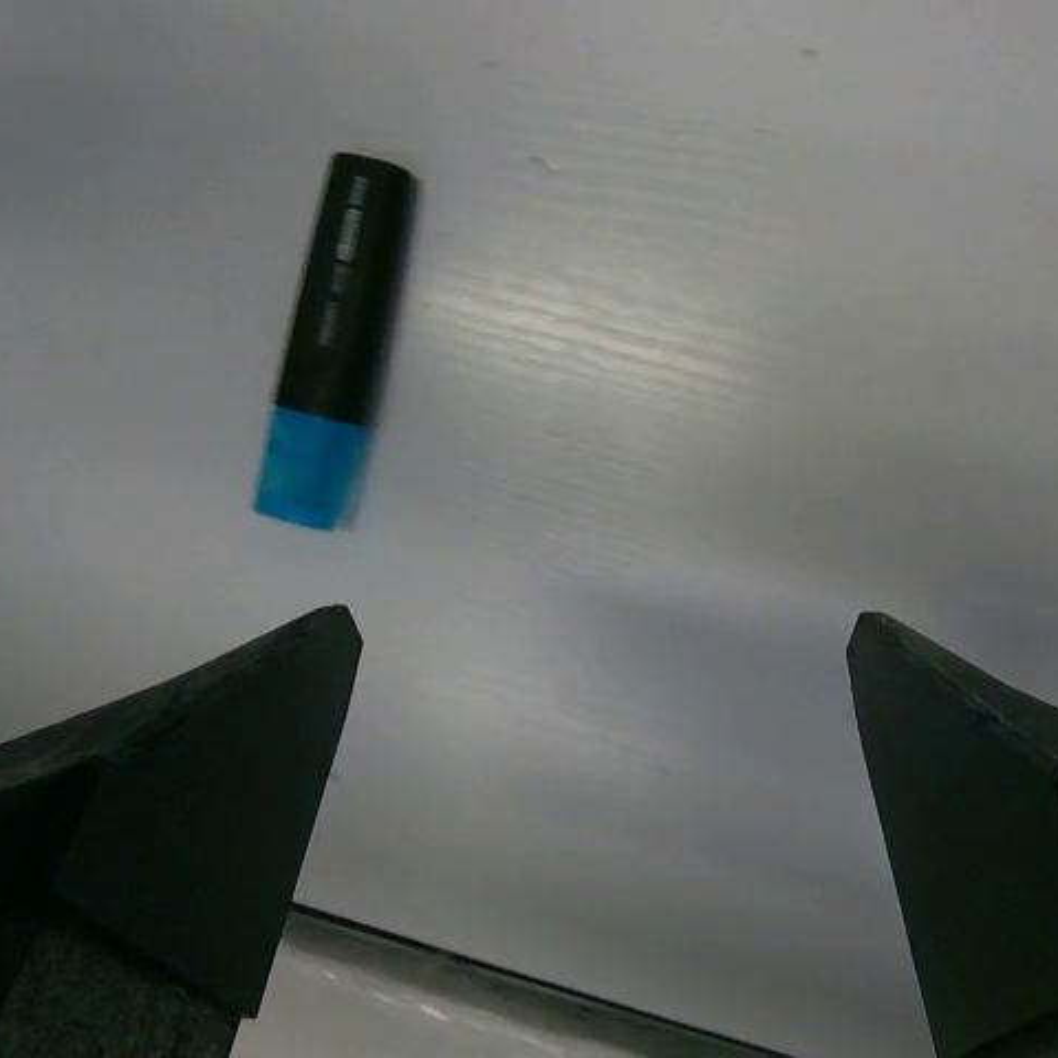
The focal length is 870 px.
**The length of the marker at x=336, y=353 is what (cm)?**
10.4

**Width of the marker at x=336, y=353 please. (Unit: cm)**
2.6

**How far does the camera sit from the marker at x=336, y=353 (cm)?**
24.2

